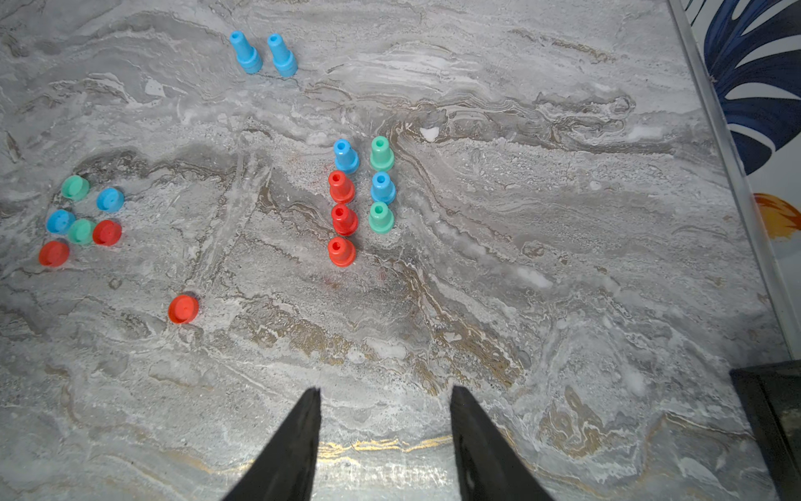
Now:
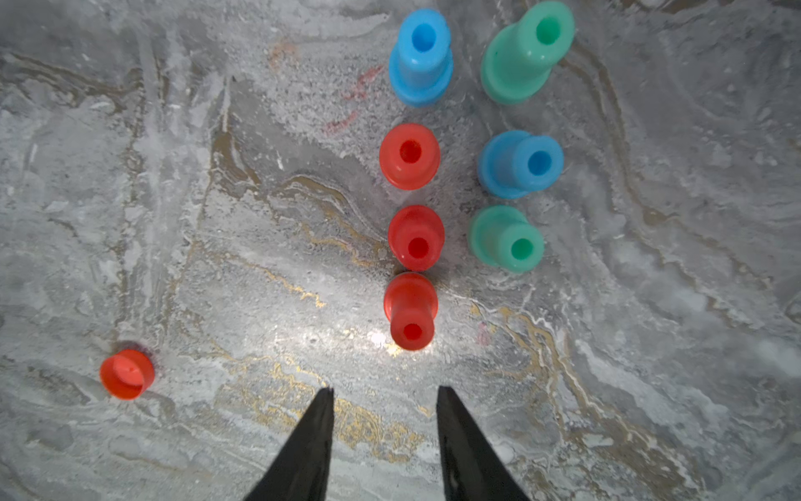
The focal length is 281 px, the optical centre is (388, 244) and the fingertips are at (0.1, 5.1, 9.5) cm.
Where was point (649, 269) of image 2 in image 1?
[454, 235]
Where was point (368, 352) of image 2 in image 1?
[322, 288]
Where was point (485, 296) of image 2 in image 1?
[381, 253]
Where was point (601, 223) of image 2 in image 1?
[429, 216]
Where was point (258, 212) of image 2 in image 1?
[274, 219]
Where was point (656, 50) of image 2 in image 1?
[435, 154]
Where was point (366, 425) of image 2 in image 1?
[317, 337]
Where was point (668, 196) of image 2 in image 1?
[455, 204]
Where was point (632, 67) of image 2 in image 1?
[428, 159]
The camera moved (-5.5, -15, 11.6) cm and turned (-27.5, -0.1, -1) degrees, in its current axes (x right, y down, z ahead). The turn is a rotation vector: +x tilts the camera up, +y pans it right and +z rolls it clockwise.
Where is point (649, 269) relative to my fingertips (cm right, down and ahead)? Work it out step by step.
Same point in image 1: (454, 235)
Lens distortion: small
With the camera's turn undone = (454, 235) rotated by (27.5, 0.1, 1) degrees = (466, 88)
Disparity in x = 466 − 649 = -183 px
Pixels from centre = 466 − 388 = 78 px
Depth = (focal length × move right − pixels from centre × move ahead) ÷ disparity = (281 × (-5.5) − 78 × 11.6) ÷ (-183) = (-1545.5 − 904.8) ÷ (-183) = -2450.3 ÷ (-183) = 13.4 cm
Right of the camera = (x − centre x) × depth ÷ focal length = (649 − 388) × 13.4 ÷ 281 = 12.4 cm
Down from the camera = (y − centre y) × depth ÷ focal length = (269 − 244) × 13.4 ÷ 281 = 1.2 cm
From the fingertips = (right, down, depth) − fingertips = (12.4, 1.2, 13.4) − (0.1, 5.1, 9.5) = (12.3, -3.9, 3.9) cm
If I closed now, would that point be between the fingertips? no
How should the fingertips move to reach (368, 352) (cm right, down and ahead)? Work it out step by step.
Same point in image 1: (322, 288)
Lens distortion: small
With the camera's turn undone = (322, 288) rotated by (27.5, 0.1, 1) degrees = (320, 148)
Disparity in y = 148 − 352 = -204 px
Pixels from centre = 148 − 244 = -96 px
Depth = (focal length × move down − pixels from centre × move ahead) ÷ disparity = (281 × (-15) − (-96) × 11.6) ÷ (-204) = (-4215 − (-1113.6)) ÷ (-204) = -3101.4 ÷ (-204) = 15.2 cm
Right of the camera ≈ -1.1 cm
Down from the camera ≈ 5.4 cm
From the fingertips = (right, down, depth) − fingertips = (-1.1, 5.4, 15.2) − (0.1, 5.1, 9.5) = (-1.2, 0.3, 5.7) cm
If I closed now, would that point be between the fingertips? no
